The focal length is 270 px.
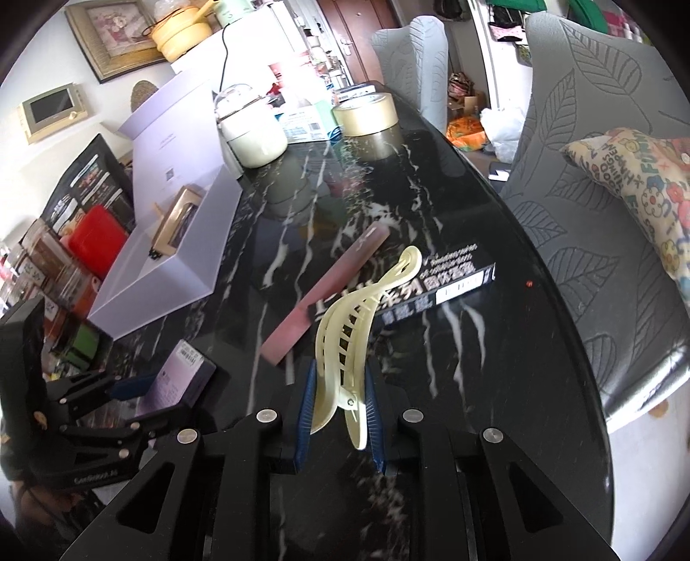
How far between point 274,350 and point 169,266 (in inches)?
5.60

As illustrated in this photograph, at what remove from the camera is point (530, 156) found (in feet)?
0.913

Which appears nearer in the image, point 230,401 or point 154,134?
point 230,401

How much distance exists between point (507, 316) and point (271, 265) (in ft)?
0.649

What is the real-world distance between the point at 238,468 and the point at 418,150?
34.2 cm

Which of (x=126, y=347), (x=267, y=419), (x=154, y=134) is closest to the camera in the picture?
(x=267, y=419)

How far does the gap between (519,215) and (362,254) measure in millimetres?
302

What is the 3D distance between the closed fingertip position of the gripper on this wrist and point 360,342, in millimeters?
26

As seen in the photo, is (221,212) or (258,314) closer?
(258,314)

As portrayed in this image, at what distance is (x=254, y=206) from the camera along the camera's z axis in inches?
13.09

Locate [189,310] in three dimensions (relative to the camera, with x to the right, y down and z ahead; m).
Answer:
(-0.158, 0.016, 0.247)

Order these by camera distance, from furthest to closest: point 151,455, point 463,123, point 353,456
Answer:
point 463,123 → point 151,455 → point 353,456

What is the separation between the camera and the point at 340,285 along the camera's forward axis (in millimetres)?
184

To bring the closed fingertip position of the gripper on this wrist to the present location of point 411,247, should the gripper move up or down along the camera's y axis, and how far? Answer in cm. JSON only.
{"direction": "up", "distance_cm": 6.2}

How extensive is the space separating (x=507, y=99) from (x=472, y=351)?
6.653 feet

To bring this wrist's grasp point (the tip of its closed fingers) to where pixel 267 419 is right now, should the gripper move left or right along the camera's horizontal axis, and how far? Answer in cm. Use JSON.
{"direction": "left", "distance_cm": 2.4}

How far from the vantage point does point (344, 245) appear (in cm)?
21.9

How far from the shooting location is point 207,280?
0.803ft

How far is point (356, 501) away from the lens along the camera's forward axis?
0.344 feet

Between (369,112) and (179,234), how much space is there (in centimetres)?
33.9

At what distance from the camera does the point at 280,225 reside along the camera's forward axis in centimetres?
27.5

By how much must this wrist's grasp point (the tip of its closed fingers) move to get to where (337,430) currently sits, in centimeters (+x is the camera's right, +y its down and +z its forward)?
(-0.2, 3.8, 0.4)

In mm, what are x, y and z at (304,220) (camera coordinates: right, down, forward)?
(-37, -77, 266)

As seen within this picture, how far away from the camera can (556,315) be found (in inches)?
4.80

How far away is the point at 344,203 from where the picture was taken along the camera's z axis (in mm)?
259

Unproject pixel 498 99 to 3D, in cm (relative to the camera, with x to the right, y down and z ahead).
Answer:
(108.0, -132.8, 118.7)

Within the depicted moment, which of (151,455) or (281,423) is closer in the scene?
(281,423)
